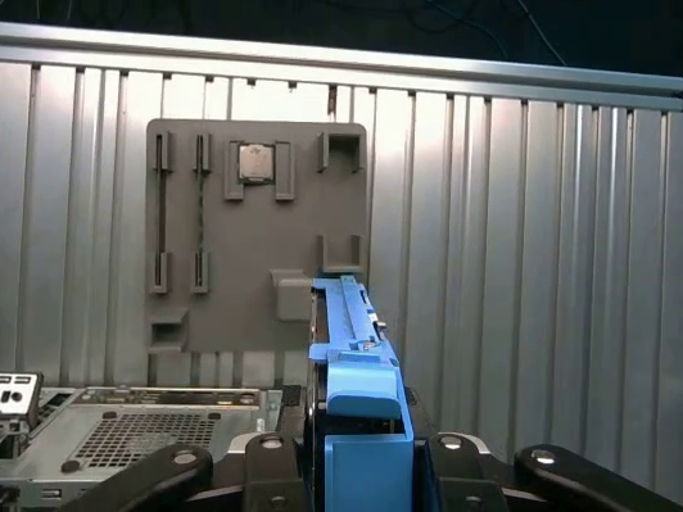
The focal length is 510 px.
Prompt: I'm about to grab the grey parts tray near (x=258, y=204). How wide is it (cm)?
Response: I'd put it at 20.2 cm.

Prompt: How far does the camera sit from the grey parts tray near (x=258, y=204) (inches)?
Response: That's 18.8 in.

